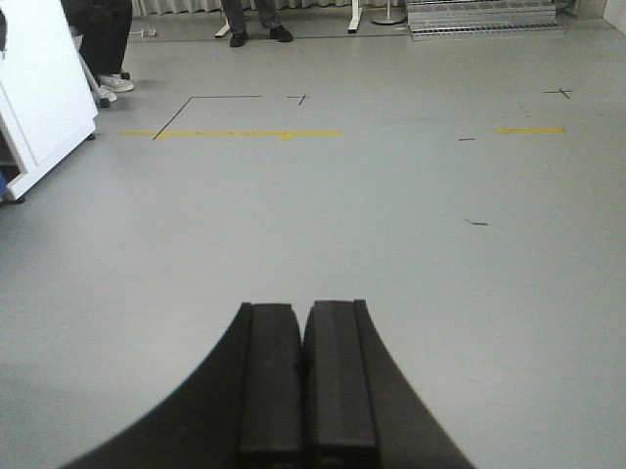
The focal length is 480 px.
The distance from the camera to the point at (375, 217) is 167.9 cm.
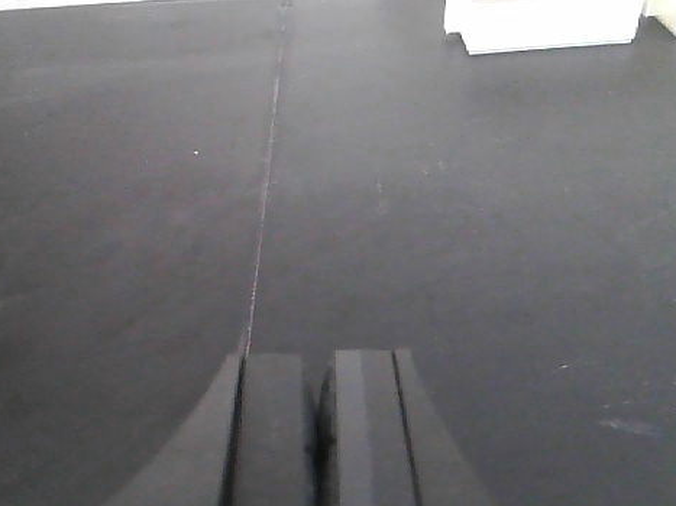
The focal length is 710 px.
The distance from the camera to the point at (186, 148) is 48.1 cm.
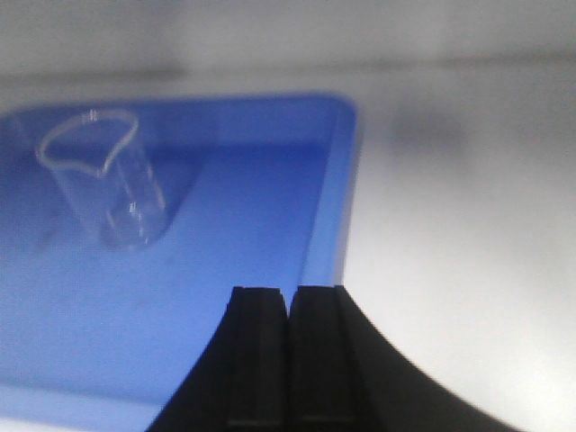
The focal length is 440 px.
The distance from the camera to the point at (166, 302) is 26.2 cm.
